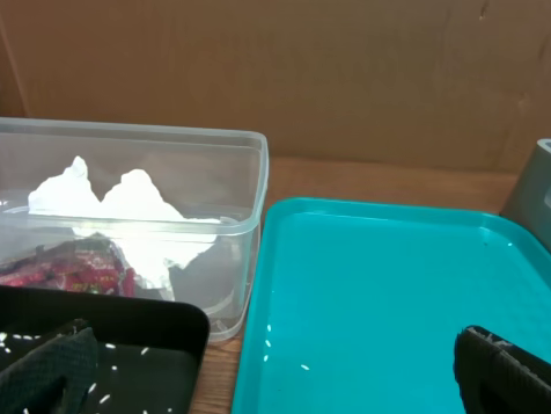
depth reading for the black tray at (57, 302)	11 in
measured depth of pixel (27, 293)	11 in
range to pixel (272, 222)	17 in
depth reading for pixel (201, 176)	17 in
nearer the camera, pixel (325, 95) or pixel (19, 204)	pixel (19, 204)
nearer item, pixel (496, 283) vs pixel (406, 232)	pixel (496, 283)
